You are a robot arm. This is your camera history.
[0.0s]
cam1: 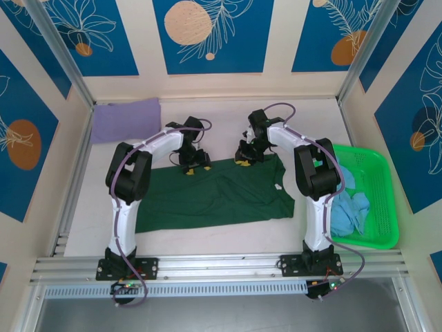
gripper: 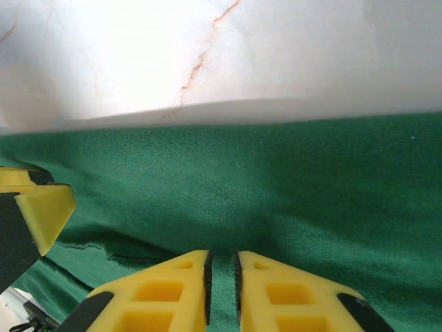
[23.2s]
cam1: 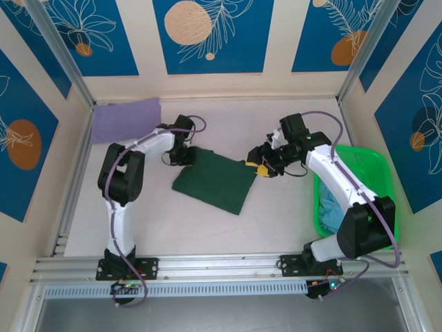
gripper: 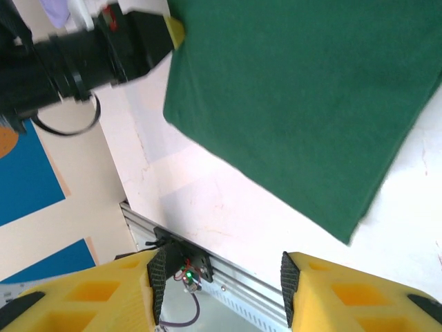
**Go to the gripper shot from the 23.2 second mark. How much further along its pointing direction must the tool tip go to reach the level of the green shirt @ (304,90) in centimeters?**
16.6 cm

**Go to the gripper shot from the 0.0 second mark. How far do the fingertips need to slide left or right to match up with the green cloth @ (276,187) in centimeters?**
right 1.9 cm

